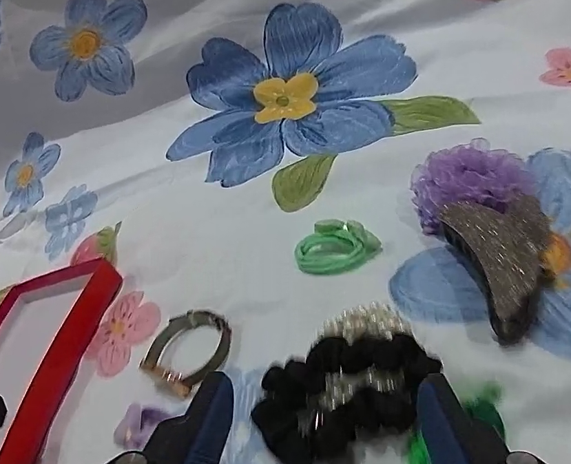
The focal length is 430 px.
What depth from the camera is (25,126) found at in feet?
1.860

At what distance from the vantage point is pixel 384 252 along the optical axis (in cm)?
26.6

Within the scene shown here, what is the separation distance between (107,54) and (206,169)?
0.252 metres

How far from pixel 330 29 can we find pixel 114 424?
1.504 ft

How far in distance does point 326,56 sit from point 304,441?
1.384 ft

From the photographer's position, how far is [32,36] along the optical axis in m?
0.485

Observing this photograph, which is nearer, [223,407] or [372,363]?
[223,407]

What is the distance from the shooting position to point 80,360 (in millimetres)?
312

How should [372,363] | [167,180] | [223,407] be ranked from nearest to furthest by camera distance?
[223,407], [372,363], [167,180]

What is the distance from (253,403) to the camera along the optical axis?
0.219 metres

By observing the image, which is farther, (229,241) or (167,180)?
(167,180)

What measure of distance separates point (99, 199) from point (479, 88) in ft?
1.445

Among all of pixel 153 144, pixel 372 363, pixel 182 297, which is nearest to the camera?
pixel 372 363

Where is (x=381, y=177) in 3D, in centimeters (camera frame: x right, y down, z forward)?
(7.3, -4.2, 31.8)

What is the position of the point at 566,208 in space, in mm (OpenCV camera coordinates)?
(179, -19, 230)

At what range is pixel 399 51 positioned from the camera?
1.394ft

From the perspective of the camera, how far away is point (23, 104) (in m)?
0.543

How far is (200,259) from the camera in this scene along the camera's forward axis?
33.2 cm

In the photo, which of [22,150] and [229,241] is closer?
[229,241]

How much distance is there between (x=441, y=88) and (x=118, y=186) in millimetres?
374

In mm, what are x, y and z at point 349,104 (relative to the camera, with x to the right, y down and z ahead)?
(62, -129, 412)

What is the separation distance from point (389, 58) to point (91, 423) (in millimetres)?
442

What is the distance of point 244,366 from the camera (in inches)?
9.48
